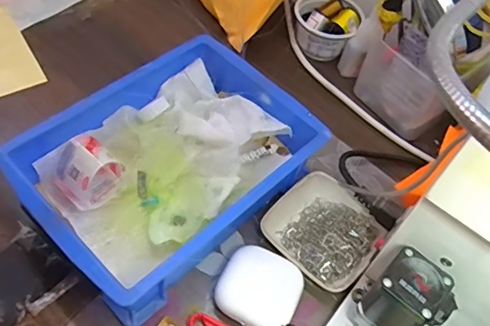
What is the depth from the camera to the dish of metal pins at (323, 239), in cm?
46.9
